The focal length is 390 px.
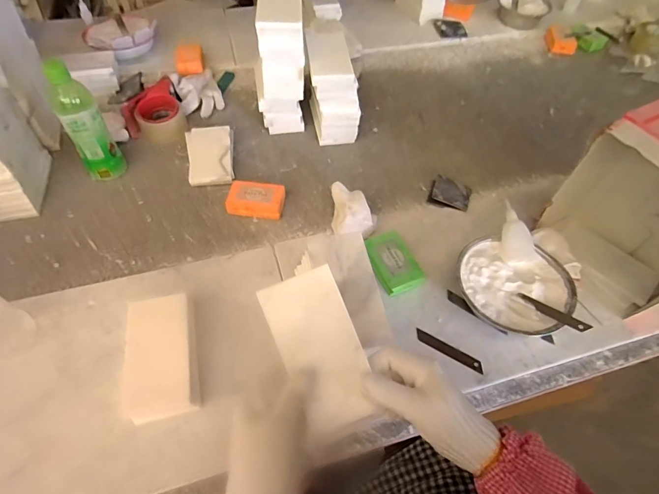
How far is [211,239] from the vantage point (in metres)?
0.65

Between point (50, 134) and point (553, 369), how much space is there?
0.98 meters

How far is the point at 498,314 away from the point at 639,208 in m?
0.31

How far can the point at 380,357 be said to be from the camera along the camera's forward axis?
387mm

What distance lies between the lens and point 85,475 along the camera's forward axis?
0.44 meters

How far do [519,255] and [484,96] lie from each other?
0.53 m

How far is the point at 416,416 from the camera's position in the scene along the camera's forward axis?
0.36 m

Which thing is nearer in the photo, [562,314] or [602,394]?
[562,314]

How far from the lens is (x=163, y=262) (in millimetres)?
622

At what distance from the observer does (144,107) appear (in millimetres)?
799

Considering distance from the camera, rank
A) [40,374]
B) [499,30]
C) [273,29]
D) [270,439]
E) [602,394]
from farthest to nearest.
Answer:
[602,394]
[499,30]
[273,29]
[40,374]
[270,439]

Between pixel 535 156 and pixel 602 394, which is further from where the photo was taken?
pixel 602 394

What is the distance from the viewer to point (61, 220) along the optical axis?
0.67 m

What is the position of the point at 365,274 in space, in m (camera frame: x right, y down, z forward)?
(0.045, 0.034, 0.486)

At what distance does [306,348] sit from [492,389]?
12.17 inches

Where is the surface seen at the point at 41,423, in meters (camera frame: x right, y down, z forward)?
(-0.352, 0.215, 0.472)

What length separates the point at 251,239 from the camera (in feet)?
2.15

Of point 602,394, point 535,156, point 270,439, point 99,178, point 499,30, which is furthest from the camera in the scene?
point 602,394

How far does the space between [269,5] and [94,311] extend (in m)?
0.56

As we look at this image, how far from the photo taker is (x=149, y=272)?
0.60 metres

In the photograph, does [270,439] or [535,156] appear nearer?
[270,439]

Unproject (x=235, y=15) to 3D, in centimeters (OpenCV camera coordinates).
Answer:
(-27.1, -66.7, 111.3)

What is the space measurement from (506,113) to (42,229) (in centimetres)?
97.4
